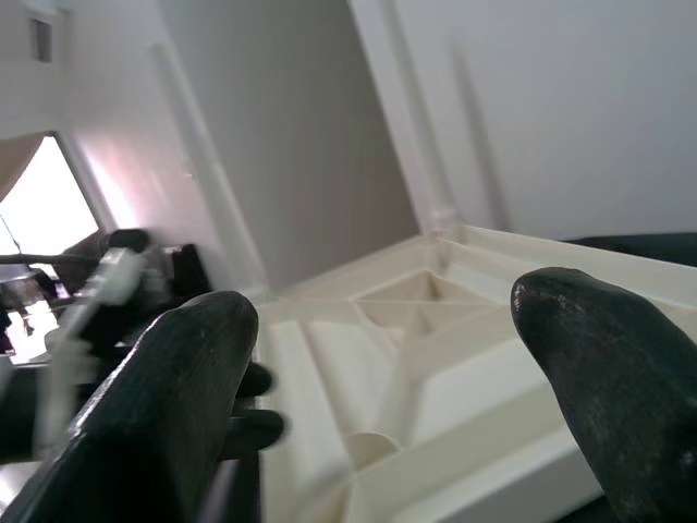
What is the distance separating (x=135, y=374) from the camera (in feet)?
0.205

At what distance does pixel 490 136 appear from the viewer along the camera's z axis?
68.0 centimetres

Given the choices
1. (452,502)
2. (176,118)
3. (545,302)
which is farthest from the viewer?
(176,118)

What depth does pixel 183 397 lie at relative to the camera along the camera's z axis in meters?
0.064

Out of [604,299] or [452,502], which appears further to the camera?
[452,502]

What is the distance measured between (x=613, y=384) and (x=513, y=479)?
0.556 ft

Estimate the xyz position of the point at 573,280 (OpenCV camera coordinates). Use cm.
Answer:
(4.2, 0.5, 8.3)

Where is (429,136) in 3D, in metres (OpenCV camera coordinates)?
(0.118, -0.181, 0.680)

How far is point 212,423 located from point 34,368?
186mm

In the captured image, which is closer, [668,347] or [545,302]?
[668,347]

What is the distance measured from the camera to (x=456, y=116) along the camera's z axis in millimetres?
716

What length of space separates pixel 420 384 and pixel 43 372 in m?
0.237

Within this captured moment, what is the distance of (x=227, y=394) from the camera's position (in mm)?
83

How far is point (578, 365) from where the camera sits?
0.076 metres

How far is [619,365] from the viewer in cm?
6.7

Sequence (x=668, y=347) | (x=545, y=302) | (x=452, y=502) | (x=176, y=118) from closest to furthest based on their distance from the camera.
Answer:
(x=668, y=347)
(x=545, y=302)
(x=452, y=502)
(x=176, y=118)

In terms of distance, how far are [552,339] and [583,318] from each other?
0.011m

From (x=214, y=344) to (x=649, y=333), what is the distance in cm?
7.0

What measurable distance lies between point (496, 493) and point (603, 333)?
172mm

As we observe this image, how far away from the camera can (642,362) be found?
0.063 meters

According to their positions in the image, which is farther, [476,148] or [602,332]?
[476,148]

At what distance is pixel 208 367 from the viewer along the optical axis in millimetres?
74

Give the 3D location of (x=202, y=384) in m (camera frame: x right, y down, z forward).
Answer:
(-0.025, 0.021, 0.071)
